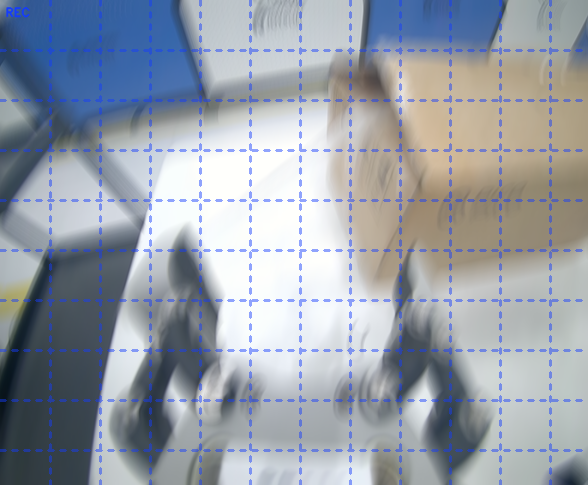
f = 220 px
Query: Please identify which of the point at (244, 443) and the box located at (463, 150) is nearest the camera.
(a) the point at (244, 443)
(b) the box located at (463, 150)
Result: (a) the point at (244, 443)
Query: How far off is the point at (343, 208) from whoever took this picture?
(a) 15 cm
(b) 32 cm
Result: (b) 32 cm
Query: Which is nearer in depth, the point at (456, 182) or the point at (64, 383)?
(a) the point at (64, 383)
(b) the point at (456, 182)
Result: (b) the point at (456, 182)
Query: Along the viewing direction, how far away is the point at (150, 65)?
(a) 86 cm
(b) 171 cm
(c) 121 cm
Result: (b) 171 cm
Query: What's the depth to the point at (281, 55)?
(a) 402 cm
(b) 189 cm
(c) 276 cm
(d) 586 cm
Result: (b) 189 cm
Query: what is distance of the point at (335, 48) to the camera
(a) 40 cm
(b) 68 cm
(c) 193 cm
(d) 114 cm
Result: (c) 193 cm
